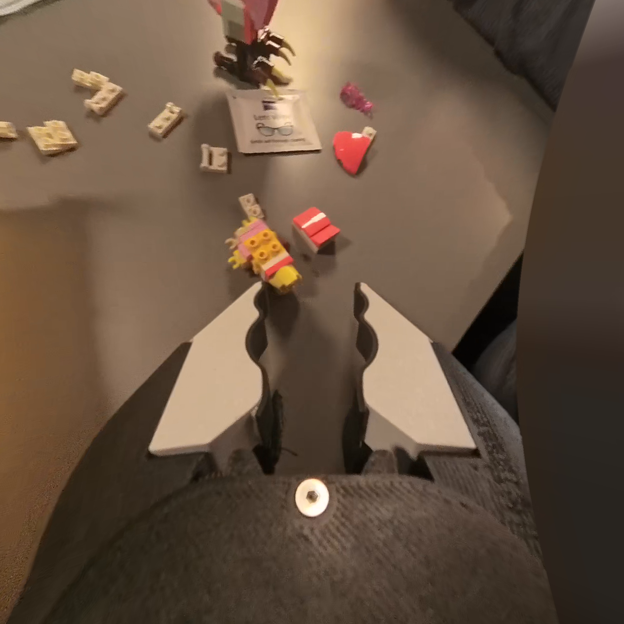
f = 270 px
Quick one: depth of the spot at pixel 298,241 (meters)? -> The camera is 0.167m from the spot at pixel 298,241.
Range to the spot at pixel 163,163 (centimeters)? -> Looks like 16.3cm.
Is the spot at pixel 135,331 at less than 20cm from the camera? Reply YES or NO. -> YES
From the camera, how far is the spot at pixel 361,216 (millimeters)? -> 178mm from the camera.
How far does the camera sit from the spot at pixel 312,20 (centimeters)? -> Roughly 21.2cm.
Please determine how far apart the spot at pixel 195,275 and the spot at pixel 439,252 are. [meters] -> Straight line: 0.156m.
